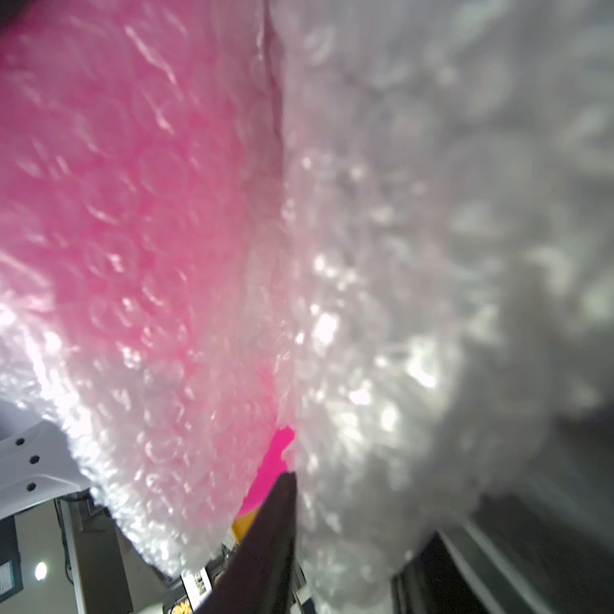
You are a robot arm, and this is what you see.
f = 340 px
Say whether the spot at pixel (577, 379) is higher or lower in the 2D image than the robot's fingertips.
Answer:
higher
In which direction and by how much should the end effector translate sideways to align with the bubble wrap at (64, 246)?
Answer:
left by 48 millimeters
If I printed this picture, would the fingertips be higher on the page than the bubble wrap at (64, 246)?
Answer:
no
